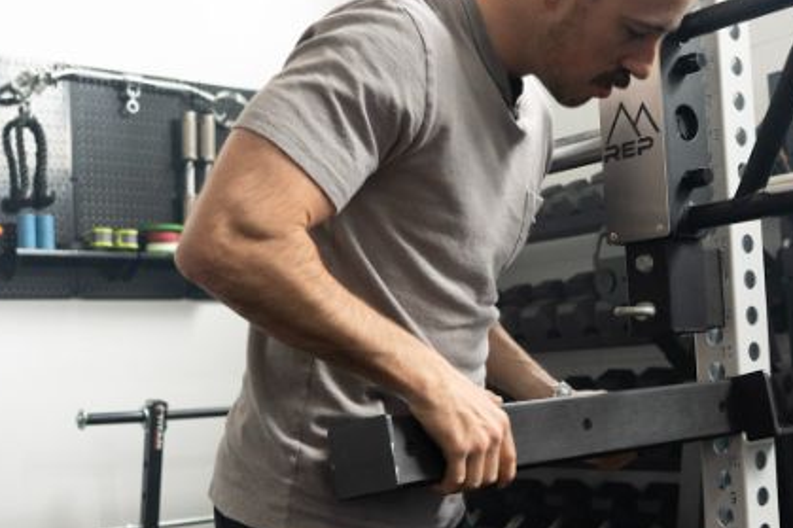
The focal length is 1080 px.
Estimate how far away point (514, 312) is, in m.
3.84
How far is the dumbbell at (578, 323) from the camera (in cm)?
350.4
